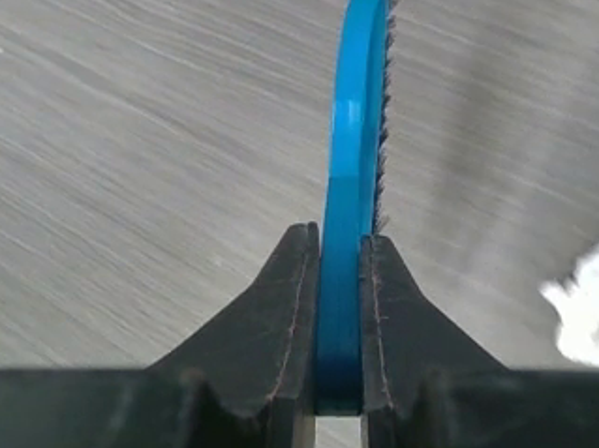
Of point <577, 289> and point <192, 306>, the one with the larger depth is point <192, 306>.
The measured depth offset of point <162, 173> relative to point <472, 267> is 6.8cm.
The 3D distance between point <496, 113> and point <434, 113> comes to 3.0cm.
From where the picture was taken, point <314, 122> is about 37.7cm away.
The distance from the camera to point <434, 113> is 35.2cm.
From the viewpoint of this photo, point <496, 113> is 34.0cm away.
